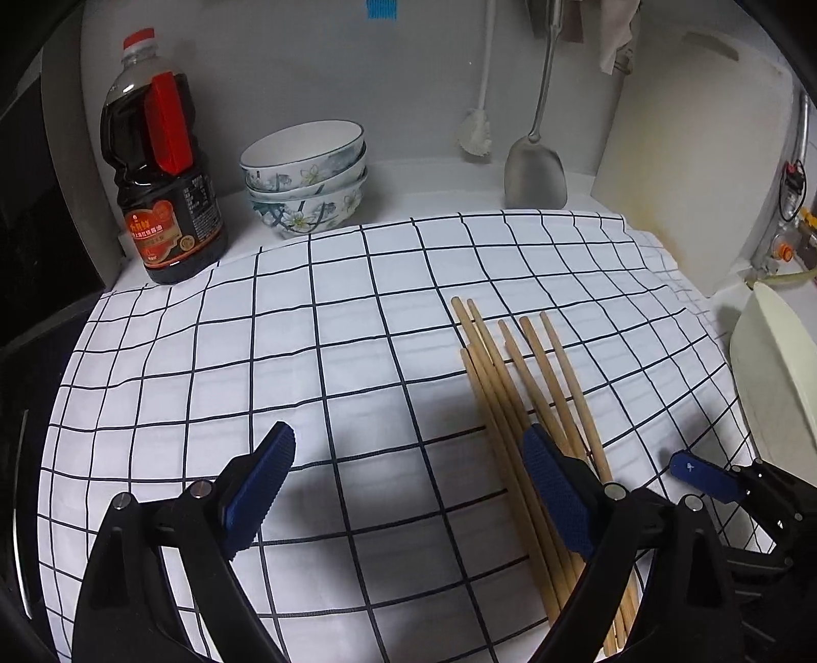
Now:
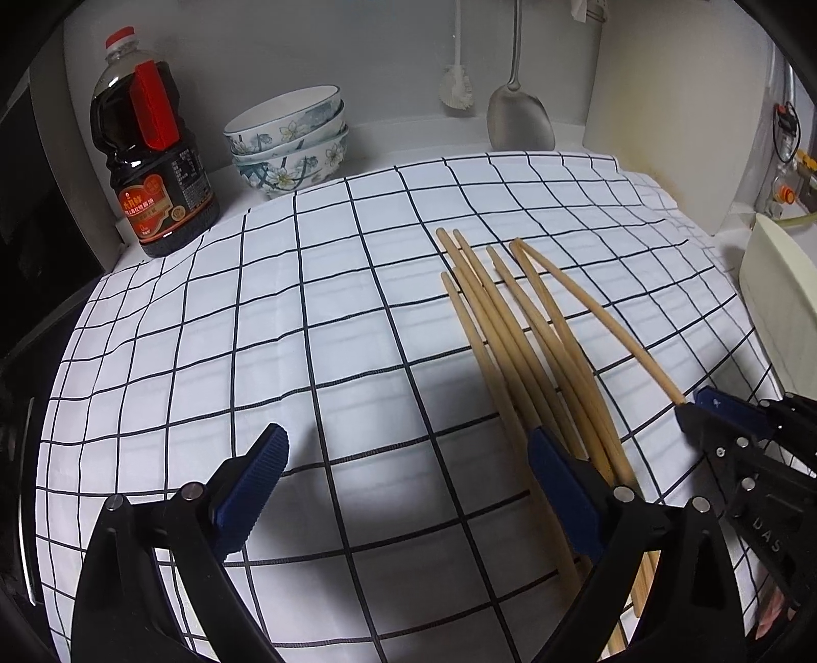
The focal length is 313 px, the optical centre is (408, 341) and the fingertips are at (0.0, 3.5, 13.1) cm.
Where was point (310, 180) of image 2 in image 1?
[325, 225]
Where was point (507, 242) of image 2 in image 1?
[518, 315]
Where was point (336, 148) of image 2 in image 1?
[354, 194]
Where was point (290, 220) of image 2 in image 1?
[305, 268]
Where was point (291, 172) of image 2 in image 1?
[308, 216]
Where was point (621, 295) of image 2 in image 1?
[618, 373]
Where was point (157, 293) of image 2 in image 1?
[164, 328]
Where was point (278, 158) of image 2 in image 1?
[296, 201]
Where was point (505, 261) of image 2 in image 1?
[515, 337]
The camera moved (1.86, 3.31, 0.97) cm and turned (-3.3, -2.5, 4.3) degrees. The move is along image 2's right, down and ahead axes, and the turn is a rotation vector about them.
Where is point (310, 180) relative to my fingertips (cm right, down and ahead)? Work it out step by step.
Same point in image 1: (325, 225)
Lens distortion: too large to triangulate
Depth ~ 24.7 cm
Right of the camera ~ -8.9 cm
Down from the camera ~ -14.6 cm
Offset = (right, down, depth) - fingertips = (-8.9, -14.6, 24.7) - (0.0, 3.5, 13.1) = (-8.9, -18.1, 11.6) cm
Between the fingers? no
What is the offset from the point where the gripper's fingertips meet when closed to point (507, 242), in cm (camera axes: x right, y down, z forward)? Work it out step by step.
Same point in image 1: (518, 315)
Lens distortion: too large to triangulate
Depth ~ 21.4 cm
Right of the camera ~ 7.3 cm
Down from the camera ~ -7.2 cm
Offset = (right, down, depth) - fingertips = (7.3, -7.2, 21.4) - (0.0, 3.5, 13.1) = (7.3, -10.7, 8.3) cm
Between the fingers? no
